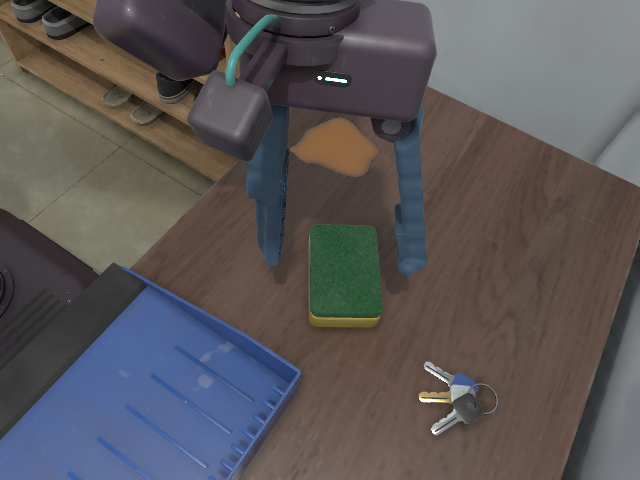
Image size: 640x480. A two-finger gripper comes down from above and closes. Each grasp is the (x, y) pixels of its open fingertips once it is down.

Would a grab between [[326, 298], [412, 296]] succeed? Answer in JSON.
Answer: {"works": false, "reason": "finger_hits_object"}

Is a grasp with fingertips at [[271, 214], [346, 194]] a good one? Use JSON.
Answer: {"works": false, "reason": "misses"}

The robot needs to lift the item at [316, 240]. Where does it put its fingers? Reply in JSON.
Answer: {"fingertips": [[297, 277], [386, 280]]}

